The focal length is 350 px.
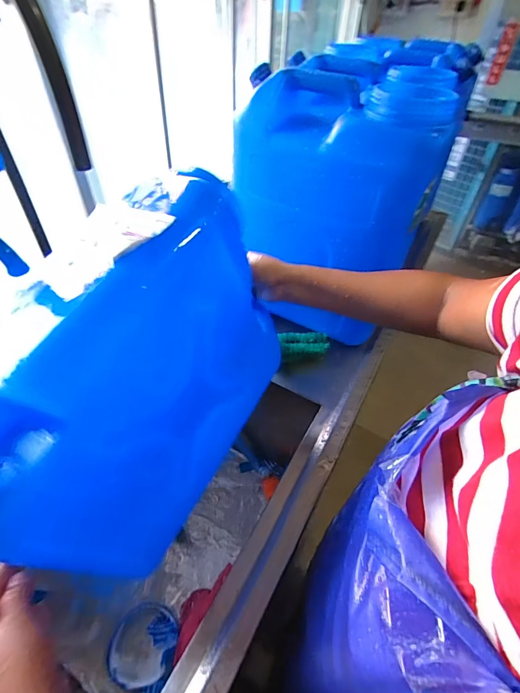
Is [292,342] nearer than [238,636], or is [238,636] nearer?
[238,636]

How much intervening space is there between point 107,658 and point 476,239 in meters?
2.850

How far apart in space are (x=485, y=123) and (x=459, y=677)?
1898 millimetres

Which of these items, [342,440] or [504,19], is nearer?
[342,440]

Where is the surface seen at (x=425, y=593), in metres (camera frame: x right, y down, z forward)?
(0.083, 0.124, 0.176)

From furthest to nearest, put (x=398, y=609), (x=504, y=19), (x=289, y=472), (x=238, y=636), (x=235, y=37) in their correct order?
(x=504, y=19) → (x=235, y=37) → (x=289, y=472) → (x=238, y=636) → (x=398, y=609)

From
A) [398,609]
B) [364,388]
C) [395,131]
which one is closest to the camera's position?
[398,609]

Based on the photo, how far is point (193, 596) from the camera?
2.261ft

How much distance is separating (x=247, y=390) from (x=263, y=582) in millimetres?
244

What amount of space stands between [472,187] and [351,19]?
120.1 centimetres

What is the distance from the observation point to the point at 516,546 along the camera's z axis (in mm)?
162

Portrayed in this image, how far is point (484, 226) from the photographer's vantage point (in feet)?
7.784

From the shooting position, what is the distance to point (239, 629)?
40.6 cm

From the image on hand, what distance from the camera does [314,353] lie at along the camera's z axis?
67.5cm

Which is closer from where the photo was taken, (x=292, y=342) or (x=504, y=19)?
(x=292, y=342)

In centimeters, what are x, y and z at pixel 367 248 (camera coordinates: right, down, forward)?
(17.3, -15.8, 56.6)

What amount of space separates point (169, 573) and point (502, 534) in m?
0.739

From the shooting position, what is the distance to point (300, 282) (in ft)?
1.616

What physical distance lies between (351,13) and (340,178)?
1732mm

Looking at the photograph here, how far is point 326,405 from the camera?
2.002 feet

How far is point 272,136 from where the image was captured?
53.3 centimetres

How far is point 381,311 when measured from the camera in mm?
481

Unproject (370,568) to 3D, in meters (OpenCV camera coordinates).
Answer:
(0.076, 0.153, 0.242)
